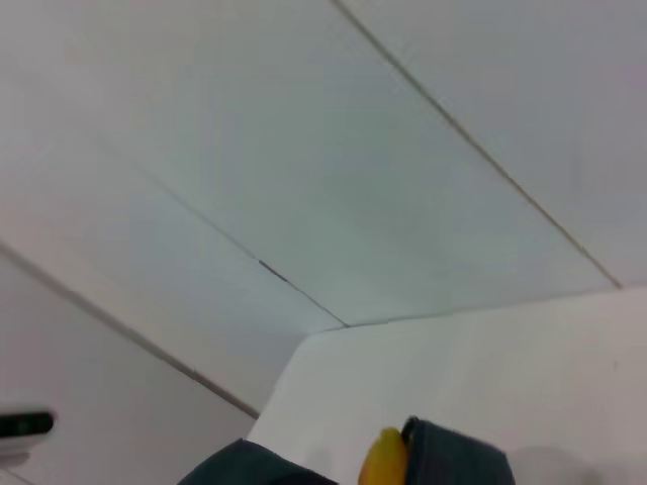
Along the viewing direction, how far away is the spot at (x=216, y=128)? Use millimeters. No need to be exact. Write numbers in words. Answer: five hundred fifty-two millimetres
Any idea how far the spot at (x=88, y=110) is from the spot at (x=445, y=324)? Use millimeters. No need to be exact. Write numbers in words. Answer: four hundred twenty-four millimetres
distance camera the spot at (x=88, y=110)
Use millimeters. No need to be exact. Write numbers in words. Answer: six hundred twenty-eight millimetres
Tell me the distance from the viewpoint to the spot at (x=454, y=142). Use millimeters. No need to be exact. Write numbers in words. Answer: four hundred thirty-four millimetres
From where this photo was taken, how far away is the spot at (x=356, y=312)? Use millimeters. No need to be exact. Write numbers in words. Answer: seven hundred thirty-five millimetres
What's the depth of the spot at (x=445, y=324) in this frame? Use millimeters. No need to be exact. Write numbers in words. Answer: six hundred twenty-six millimetres
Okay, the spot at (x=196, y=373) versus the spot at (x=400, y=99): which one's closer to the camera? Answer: the spot at (x=400, y=99)
